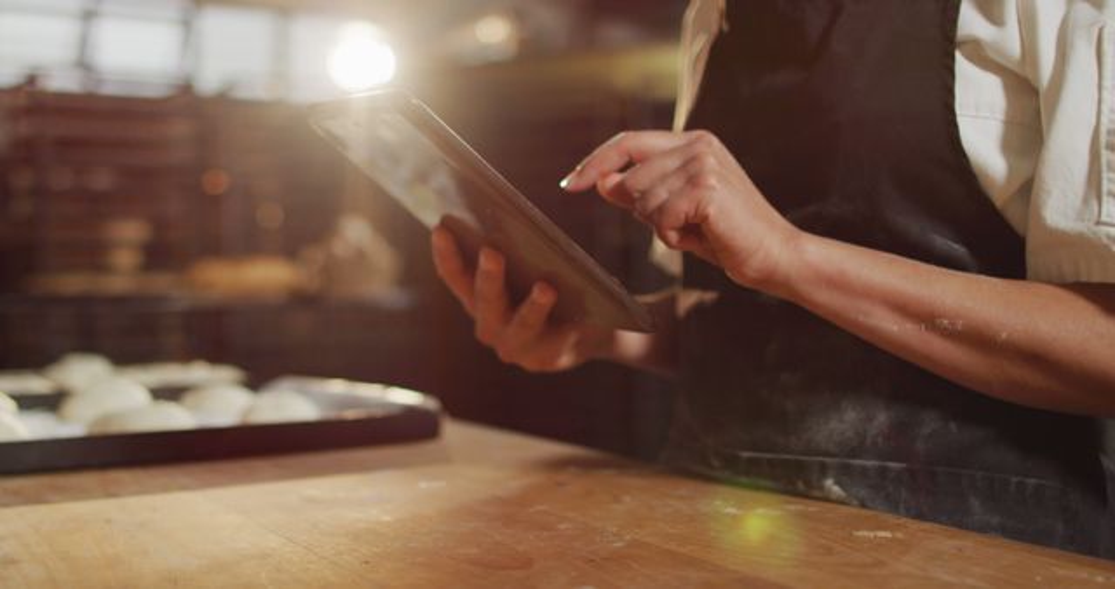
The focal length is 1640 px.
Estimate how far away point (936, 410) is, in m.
1.070
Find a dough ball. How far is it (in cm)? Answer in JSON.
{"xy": [143, 419], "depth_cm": 123.7}
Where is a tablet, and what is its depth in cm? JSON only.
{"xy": [471, 204], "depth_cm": 105.0}
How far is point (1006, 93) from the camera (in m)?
1.023
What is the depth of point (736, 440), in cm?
113.9
